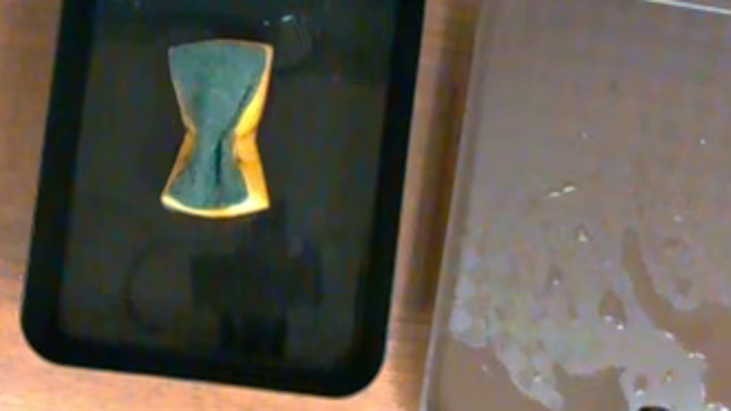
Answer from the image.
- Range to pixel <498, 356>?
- 42 cm.
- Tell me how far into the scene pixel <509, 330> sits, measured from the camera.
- 42 cm.
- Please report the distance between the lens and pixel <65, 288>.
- 39 cm.
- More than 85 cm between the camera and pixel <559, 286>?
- Nope.
